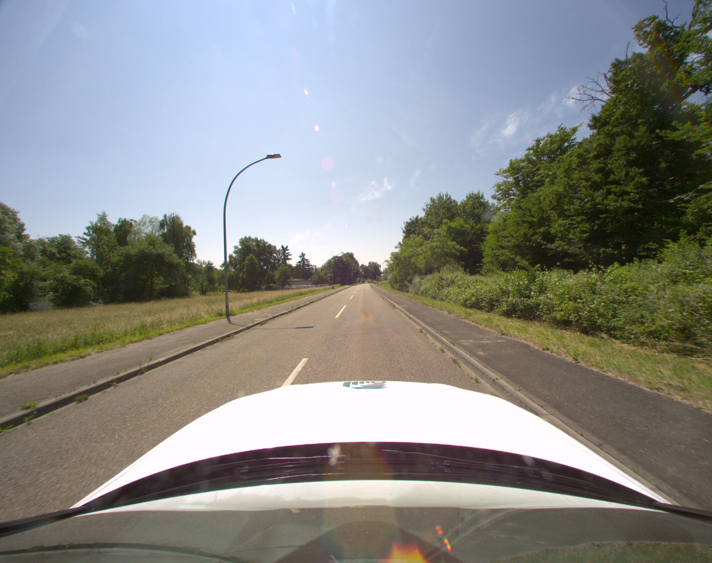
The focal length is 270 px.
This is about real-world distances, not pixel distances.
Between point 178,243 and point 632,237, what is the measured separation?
250ft

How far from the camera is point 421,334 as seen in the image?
24.5 ft

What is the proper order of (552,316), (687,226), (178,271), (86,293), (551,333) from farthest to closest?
(178,271) > (86,293) > (687,226) > (552,316) > (551,333)

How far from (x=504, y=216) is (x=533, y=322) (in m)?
24.6

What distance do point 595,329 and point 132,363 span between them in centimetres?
1110

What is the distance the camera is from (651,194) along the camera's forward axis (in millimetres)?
14661

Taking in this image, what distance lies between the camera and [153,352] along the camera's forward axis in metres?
6.14

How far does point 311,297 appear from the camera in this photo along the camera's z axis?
26761 mm

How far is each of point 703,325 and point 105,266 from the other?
6443 centimetres

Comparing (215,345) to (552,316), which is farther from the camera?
(552,316)

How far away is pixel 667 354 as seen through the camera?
5.25 meters

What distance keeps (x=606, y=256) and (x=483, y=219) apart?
23.2m

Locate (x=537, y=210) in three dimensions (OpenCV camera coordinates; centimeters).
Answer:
(1465, -562, 2205)

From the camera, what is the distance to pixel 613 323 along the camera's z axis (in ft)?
21.7

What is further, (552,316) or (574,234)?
(574,234)

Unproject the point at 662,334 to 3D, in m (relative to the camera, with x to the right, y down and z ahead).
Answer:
(6.49, 1.16, 5.74)

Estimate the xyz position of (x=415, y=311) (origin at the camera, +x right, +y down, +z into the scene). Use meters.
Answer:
(2.46, 1.40, 12.02)

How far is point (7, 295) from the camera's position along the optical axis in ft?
88.9

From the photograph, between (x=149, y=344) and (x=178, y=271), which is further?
(x=178, y=271)

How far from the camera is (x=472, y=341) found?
614cm

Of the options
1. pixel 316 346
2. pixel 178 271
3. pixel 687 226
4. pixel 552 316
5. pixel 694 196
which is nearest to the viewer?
pixel 316 346

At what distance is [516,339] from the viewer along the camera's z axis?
6.01 metres

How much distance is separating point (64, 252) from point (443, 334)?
78064 mm
